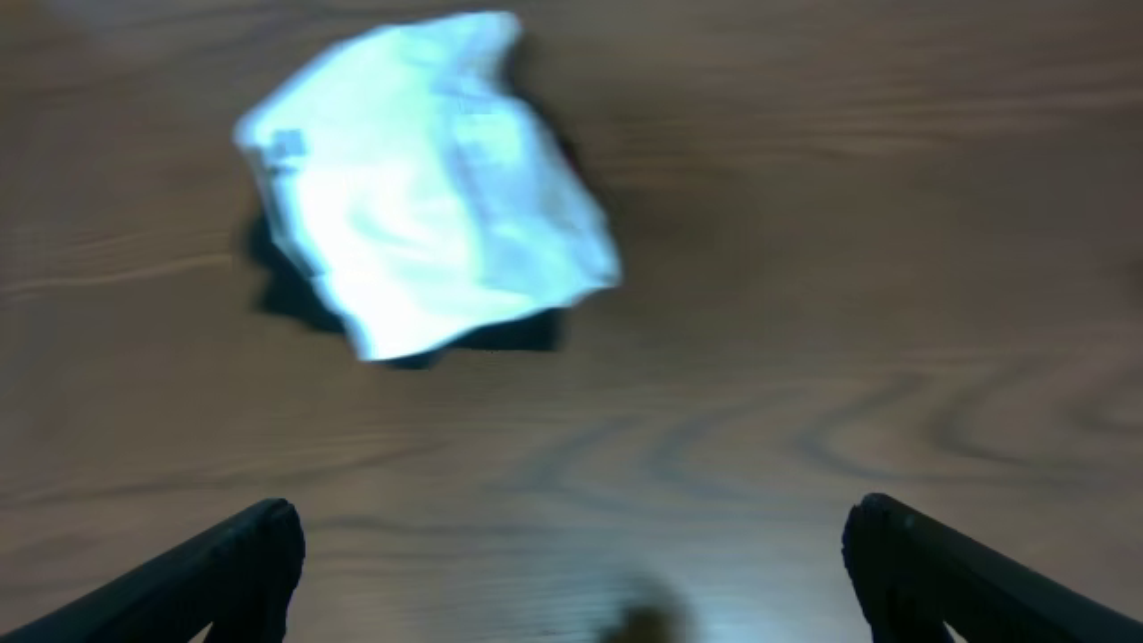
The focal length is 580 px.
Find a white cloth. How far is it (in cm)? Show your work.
Position in the image: (438, 224)
Edges: (360, 37), (478, 326)
Size in the image = √((478 - 360)² + (326 - 37)²) = 312 px
Physical size ≈ 20.5 cm
Depth = focal length × physical size / size in the image = 580 × 20.5 / 312 = 38.1 cm
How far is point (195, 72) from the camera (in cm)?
57.0
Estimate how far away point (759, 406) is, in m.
0.436
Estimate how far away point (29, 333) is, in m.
0.529
